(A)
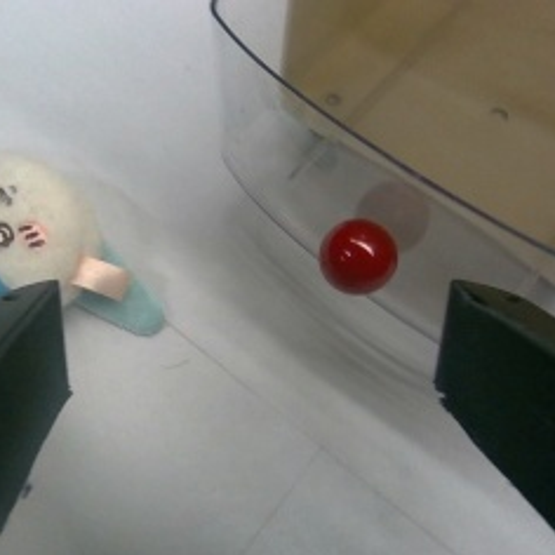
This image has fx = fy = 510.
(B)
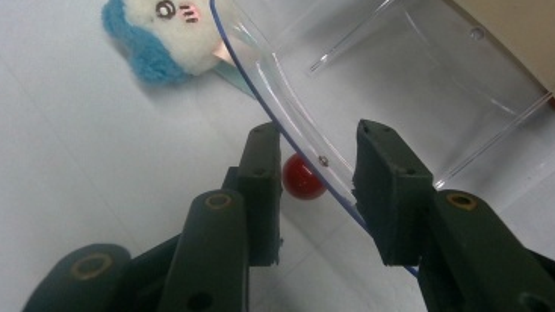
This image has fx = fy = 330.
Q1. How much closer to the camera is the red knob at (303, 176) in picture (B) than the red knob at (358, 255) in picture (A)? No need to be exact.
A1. 3 cm

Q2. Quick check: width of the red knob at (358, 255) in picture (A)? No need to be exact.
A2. Roughly 2 cm

